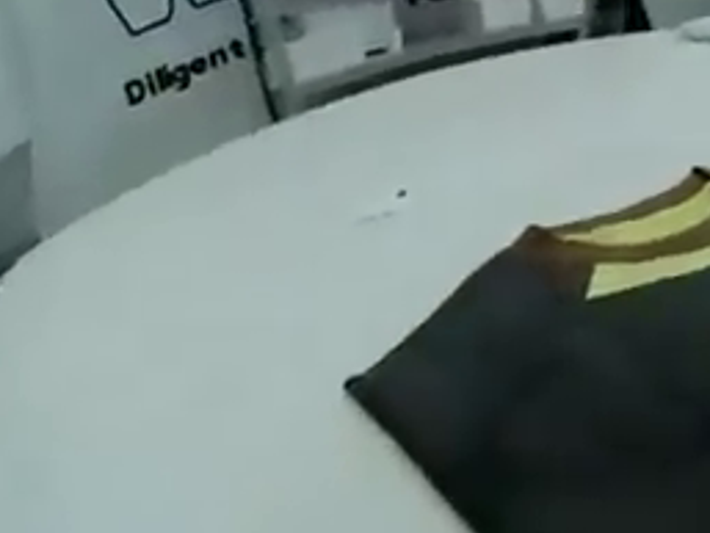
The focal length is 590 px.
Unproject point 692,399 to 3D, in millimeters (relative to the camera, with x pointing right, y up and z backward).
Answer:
(99, -37, -149)

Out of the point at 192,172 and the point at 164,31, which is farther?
the point at 164,31

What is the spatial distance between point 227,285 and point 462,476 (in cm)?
24.0

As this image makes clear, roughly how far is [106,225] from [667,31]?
41.68 inches

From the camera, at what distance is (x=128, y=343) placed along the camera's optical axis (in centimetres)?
34.9

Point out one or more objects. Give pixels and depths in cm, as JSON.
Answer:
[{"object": "white round table", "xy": [156, 492], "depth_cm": 21.1}]

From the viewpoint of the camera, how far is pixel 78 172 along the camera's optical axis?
2.322 metres

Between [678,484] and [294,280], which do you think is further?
[294,280]

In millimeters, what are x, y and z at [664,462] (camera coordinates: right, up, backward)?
(81, -51, -133)

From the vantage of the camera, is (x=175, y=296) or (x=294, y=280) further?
(x=175, y=296)

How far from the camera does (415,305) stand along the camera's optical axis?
0.264 m

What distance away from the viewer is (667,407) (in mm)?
150

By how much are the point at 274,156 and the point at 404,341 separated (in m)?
0.504

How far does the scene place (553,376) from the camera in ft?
0.593

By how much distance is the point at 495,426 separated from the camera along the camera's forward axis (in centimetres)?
17.0

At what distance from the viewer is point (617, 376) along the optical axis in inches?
6.66

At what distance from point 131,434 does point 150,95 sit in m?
2.392

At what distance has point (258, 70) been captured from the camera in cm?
246.5
